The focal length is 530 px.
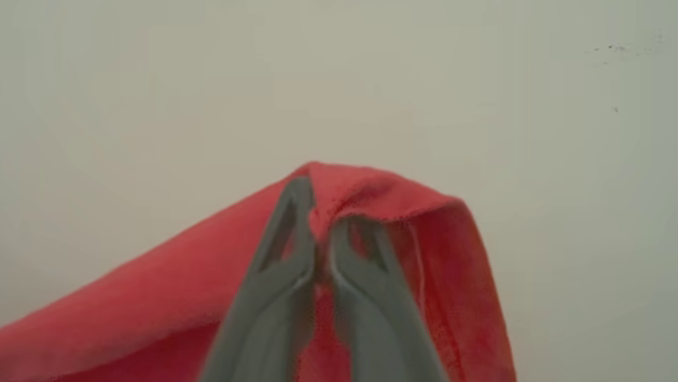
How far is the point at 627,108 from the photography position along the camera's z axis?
28.5cm

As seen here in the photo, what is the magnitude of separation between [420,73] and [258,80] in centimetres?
9.9

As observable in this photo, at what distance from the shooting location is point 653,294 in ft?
0.964

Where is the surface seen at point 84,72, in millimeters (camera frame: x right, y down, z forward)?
(-169, -79, 350)

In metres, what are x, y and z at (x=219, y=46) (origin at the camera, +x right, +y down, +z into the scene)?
(-0.074, -0.089, 0.326)

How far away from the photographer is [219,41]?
32.5cm

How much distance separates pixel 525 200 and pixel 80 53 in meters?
0.296

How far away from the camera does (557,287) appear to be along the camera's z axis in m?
0.307

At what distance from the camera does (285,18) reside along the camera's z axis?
314 millimetres

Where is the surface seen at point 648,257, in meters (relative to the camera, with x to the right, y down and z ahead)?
(0.171, 0.037, 0.293)

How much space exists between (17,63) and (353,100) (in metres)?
0.232

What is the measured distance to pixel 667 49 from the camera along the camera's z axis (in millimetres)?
274

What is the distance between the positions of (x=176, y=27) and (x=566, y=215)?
259mm

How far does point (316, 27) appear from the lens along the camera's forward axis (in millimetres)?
311

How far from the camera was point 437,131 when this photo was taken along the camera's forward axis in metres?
0.315

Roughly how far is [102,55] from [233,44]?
90 mm

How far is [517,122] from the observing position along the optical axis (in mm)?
302
